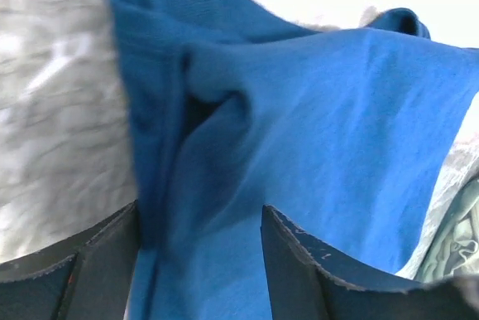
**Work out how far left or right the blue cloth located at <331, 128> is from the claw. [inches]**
Right: 2.5 in.

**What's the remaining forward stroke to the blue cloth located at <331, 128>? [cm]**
~3.8 cm.

